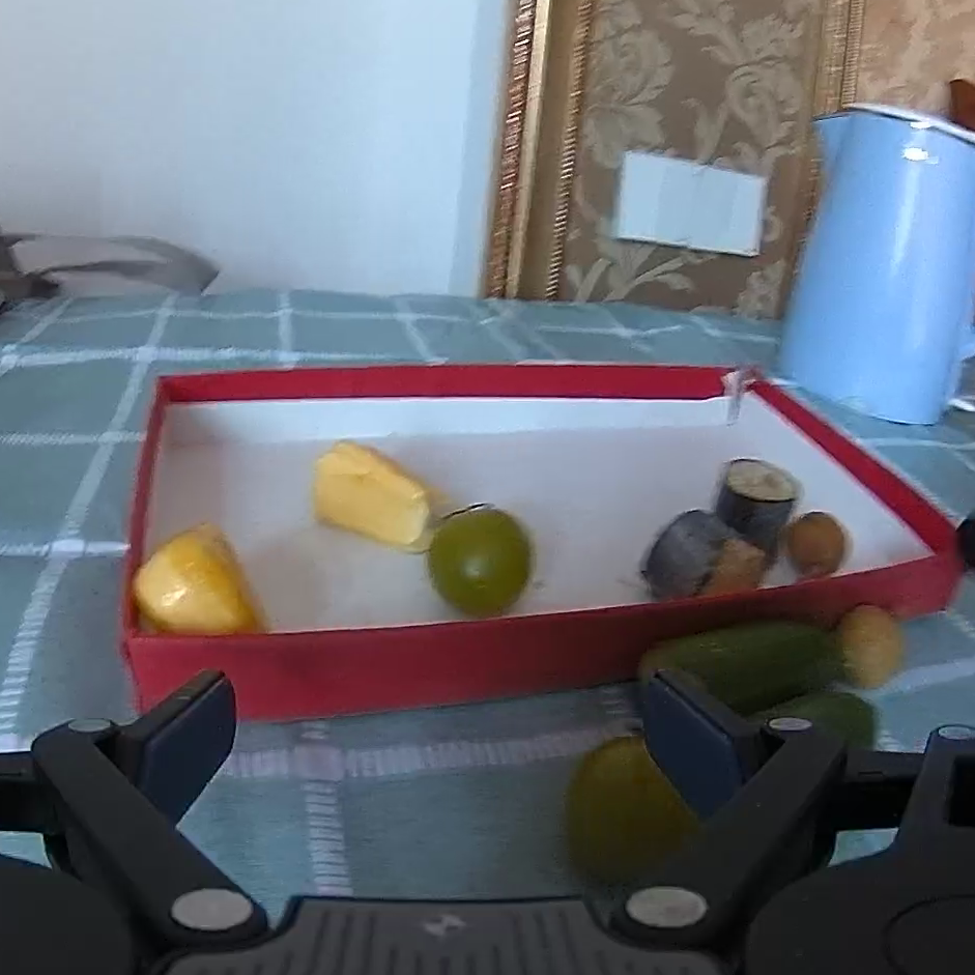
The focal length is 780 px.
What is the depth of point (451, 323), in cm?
57.1
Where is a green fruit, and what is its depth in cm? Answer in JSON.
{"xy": [481, 551], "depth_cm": 24.2}
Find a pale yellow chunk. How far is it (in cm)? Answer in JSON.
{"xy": [193, 584], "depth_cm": 19.3}
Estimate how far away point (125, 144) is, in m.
0.66
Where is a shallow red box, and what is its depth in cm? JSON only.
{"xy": [573, 449], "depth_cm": 37.8}
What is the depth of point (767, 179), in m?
0.74
